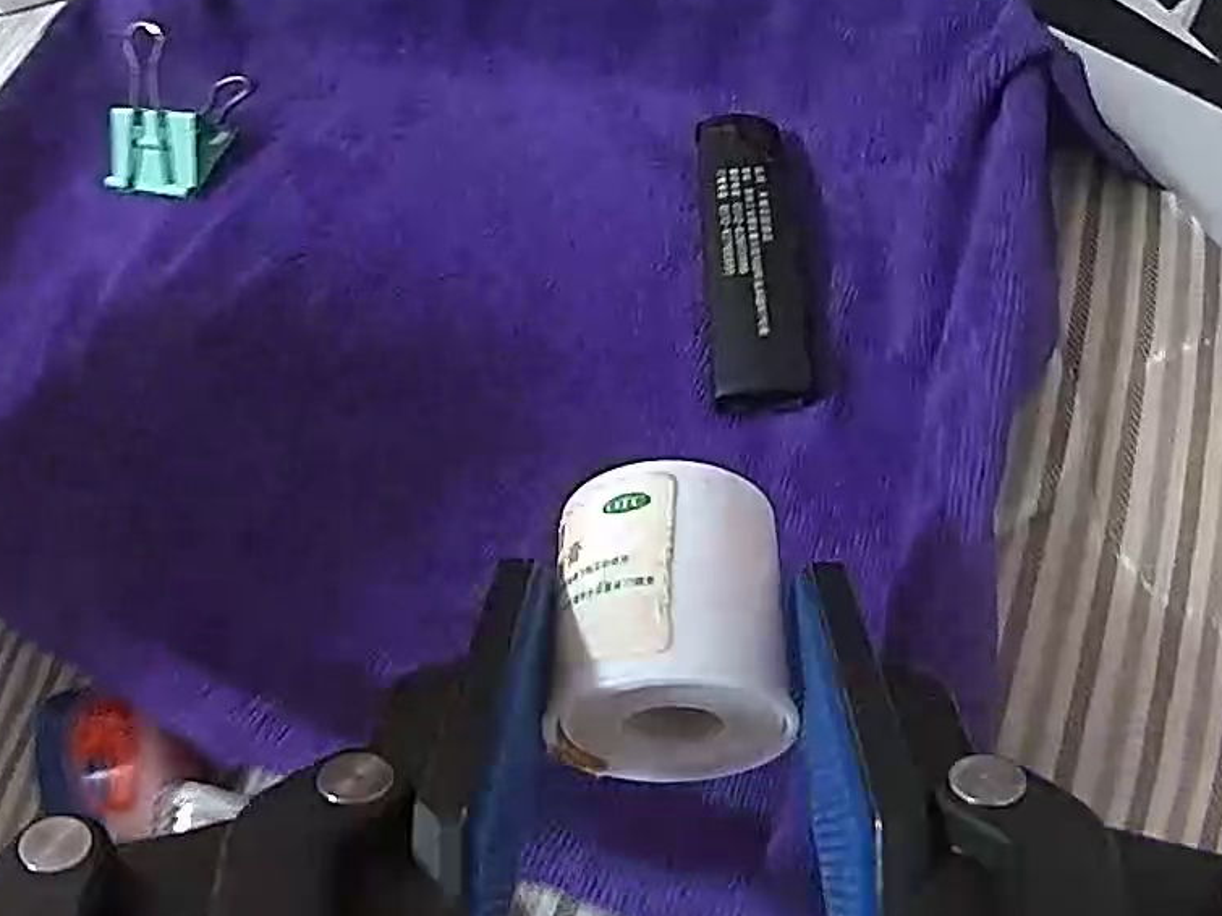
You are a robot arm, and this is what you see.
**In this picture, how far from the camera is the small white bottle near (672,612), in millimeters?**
Looks like 103 mm.

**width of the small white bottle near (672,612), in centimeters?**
My estimate is 2.5 cm.

